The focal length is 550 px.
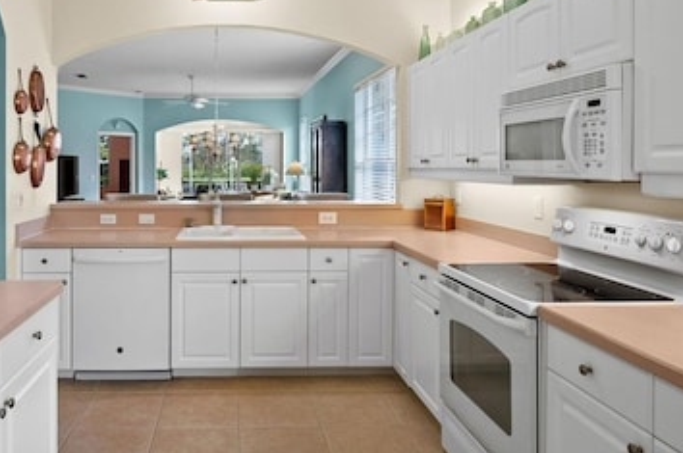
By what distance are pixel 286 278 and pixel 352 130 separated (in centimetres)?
340

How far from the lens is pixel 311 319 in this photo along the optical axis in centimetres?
342

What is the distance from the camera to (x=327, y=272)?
340 cm

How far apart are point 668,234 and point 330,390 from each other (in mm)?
1984

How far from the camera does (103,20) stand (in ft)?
10.8

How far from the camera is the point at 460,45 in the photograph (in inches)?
119

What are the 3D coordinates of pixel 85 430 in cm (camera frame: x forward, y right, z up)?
(266, -129, -103)

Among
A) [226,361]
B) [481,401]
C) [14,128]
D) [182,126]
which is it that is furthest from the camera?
[182,126]

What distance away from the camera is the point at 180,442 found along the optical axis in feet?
8.70

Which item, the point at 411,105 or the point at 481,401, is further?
the point at 411,105

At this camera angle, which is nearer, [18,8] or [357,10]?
[18,8]

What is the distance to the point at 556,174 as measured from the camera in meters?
2.28

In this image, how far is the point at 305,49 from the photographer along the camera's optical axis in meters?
6.39

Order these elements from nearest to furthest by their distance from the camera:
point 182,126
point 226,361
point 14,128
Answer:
point 14,128 → point 226,361 → point 182,126

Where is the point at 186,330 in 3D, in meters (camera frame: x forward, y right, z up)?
(3.27, -0.96, -0.63)

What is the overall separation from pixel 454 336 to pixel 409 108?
1.70 m

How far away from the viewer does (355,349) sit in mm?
3503

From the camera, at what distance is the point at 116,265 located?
10.2ft

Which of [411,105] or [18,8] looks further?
[411,105]

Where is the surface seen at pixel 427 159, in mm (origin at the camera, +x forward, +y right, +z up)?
(3505, 502, 429)

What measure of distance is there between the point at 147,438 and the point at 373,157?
11.8 ft

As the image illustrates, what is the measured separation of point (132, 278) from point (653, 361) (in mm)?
2581

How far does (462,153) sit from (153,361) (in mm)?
2161
